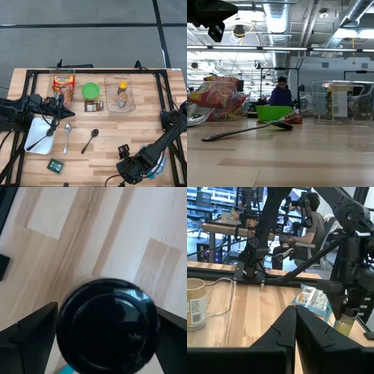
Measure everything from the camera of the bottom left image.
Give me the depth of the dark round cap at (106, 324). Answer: ~2.8 inches
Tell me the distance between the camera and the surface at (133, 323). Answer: ~2.8 inches
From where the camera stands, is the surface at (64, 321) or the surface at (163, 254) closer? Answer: the surface at (64, 321)
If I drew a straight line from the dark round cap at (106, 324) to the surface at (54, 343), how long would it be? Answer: ~4.6 inches
